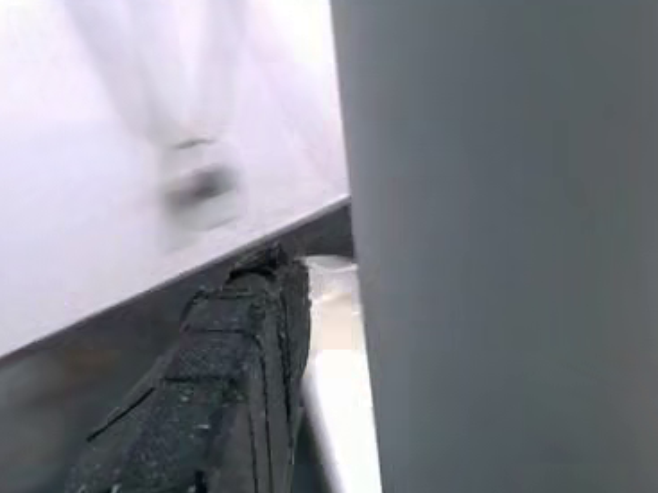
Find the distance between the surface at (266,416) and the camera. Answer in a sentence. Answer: From the viewpoint of this photo, the surface at (266,416) is 3.0 in away.
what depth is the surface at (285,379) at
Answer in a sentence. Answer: The range from the camera to the surface at (285,379) is 3.4 in.
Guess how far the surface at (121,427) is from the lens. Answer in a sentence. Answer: Relative to the camera, the surface at (121,427) sits at a depth of 2.8 in.
